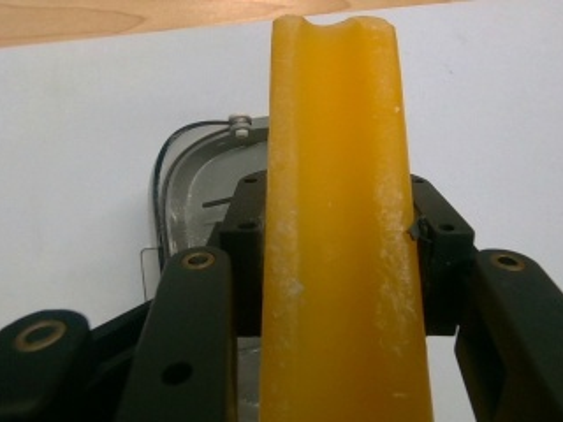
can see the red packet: no
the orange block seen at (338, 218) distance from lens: 8 cm
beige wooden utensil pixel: beige wooden utensil not visible
